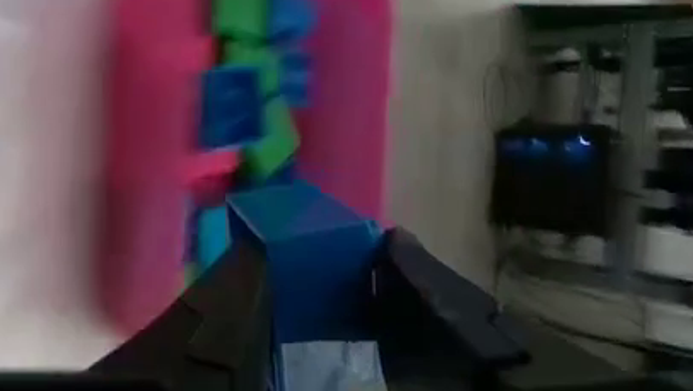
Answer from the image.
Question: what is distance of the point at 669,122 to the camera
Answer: 255.1 centimetres.

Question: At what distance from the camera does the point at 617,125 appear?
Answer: Approximately 260.7 centimetres.

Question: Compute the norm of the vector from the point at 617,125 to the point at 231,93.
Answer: Somewhere around 269.6 centimetres.

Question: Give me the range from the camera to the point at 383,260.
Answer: Approximately 9.5 centimetres.

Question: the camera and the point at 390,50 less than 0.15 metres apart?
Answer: No.

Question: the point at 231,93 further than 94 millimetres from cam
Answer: Yes.

